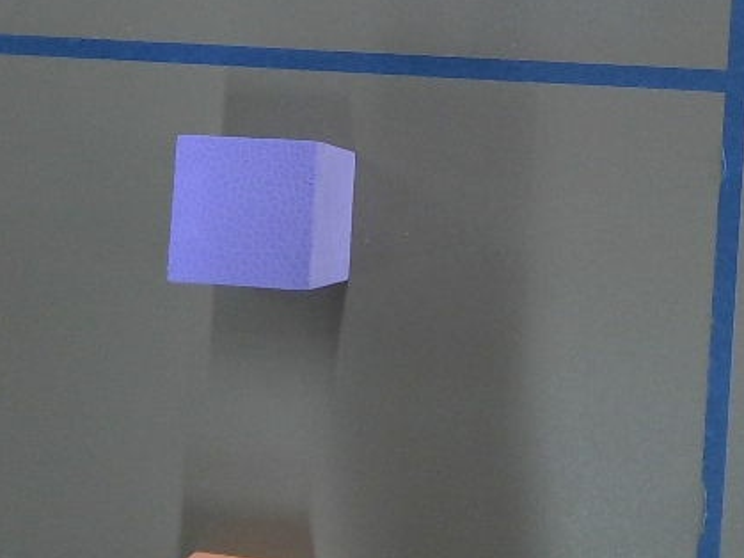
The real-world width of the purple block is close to 0.079 meters.
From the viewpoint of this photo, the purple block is 0.332 meters away.
